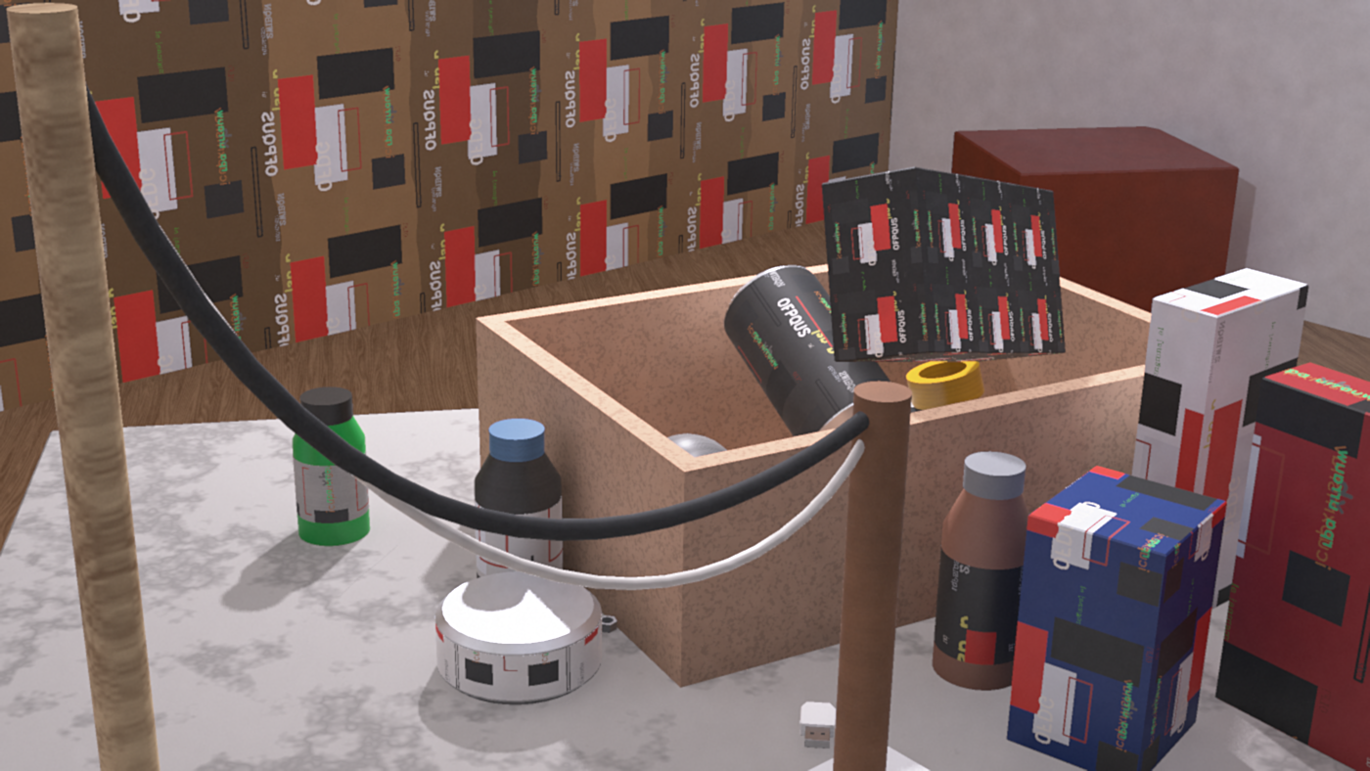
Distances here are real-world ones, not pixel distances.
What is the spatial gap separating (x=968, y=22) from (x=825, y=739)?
3.67 m

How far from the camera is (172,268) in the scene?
1.449ft

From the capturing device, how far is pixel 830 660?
89.3cm

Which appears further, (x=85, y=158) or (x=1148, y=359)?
(x=1148, y=359)

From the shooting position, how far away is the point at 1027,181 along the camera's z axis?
349.6cm

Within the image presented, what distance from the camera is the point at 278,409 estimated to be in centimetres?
47.5

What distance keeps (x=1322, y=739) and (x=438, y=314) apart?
3005 millimetres

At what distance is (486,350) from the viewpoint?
1.03 meters

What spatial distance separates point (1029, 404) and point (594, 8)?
2.99 meters

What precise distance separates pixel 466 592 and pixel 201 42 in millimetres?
2541

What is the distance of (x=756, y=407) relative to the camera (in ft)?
3.76

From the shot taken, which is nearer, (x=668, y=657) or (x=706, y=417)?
(x=668, y=657)

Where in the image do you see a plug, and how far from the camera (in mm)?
(817,724), 822 mm

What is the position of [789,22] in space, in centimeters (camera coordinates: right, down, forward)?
(25.6, -89.3, 417.8)

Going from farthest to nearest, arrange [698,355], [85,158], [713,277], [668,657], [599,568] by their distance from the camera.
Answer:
[713,277]
[698,355]
[599,568]
[668,657]
[85,158]

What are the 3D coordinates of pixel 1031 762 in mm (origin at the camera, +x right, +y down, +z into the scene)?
(165, 179, 807)

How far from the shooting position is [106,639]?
1.497 feet

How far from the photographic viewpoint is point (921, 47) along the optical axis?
439.7cm
